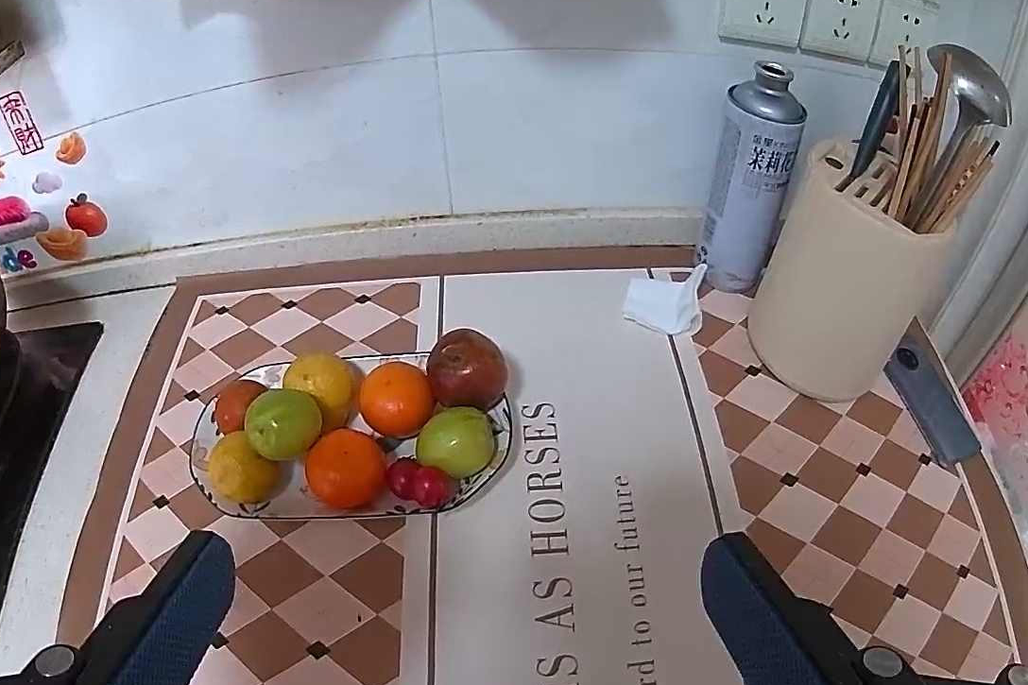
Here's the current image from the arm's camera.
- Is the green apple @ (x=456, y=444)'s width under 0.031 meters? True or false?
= false
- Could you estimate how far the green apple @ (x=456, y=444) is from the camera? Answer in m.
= 0.437
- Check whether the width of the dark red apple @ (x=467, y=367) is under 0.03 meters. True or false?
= false
